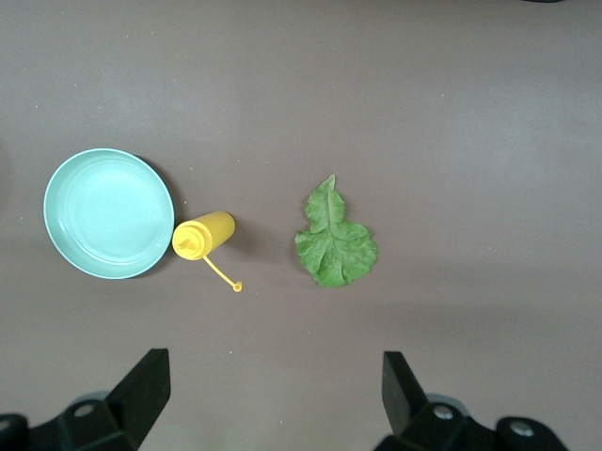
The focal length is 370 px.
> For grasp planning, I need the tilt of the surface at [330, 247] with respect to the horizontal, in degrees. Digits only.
3
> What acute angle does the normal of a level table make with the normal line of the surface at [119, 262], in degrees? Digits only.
26
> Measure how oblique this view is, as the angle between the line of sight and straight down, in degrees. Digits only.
9
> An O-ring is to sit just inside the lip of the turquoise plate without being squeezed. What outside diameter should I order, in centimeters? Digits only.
19
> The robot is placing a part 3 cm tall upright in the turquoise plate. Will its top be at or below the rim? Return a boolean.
false
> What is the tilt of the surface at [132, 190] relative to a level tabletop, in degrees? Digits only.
2
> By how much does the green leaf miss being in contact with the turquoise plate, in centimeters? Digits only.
19
